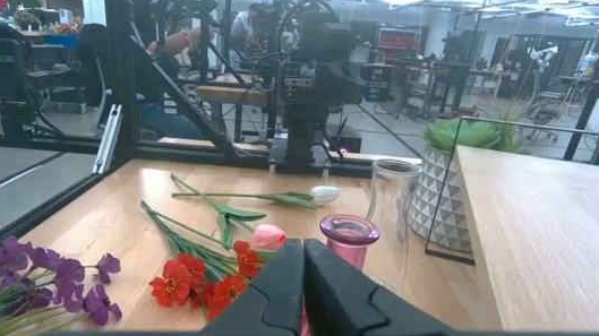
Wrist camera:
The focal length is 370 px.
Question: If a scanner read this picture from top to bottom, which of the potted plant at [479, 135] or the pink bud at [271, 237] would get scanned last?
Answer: the pink bud

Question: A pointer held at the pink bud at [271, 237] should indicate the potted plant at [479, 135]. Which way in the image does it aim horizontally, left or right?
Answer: right

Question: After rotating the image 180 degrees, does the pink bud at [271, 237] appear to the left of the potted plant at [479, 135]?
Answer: no

